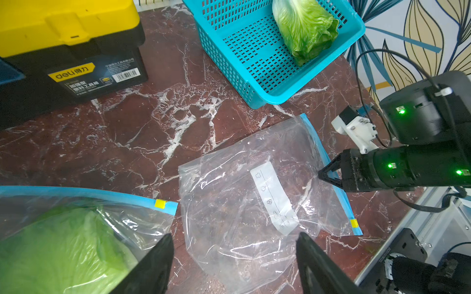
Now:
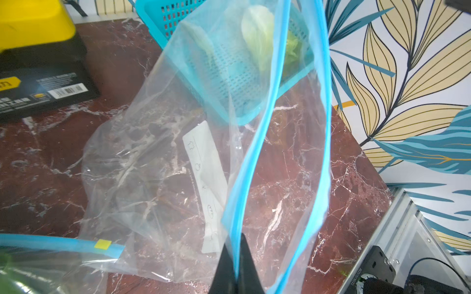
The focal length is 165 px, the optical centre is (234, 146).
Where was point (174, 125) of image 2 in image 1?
[211, 107]
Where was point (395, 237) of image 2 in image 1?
[429, 221]
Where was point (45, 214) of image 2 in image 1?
[114, 179]
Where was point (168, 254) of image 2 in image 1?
[211, 218]
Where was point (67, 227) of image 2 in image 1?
[130, 191]
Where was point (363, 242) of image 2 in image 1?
[393, 223]
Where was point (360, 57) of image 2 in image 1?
[400, 33]
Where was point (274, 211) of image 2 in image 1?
[304, 188]
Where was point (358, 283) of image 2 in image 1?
[387, 260]
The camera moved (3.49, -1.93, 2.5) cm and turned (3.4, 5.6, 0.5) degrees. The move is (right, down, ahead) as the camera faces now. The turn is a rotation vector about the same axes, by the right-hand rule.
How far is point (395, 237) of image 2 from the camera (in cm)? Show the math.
Match in image 1: (429, 221)
Lens distortion: small, but non-square pixels can throw off triangulation
Estimated depth ≈ 42.7 cm
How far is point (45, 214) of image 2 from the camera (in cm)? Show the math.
Match in image 1: (114, 179)
Lens distortion: small
With the camera's turn undone = (114, 179) rotated by (-3.4, -5.6, -0.5) degrees = (86, 194)
Parallax in x = 86 - 45 = 41 px
Pixels from centre = 86 - 234 = -148 px
Depth = (focal length * move right - pixels from centre * move ahead) / parallax = (165 * 3.49 - (-148) * 2.5) / 41 = (575.85 - (-370)) / 41 = 945.85 / 41 = 23.1 cm
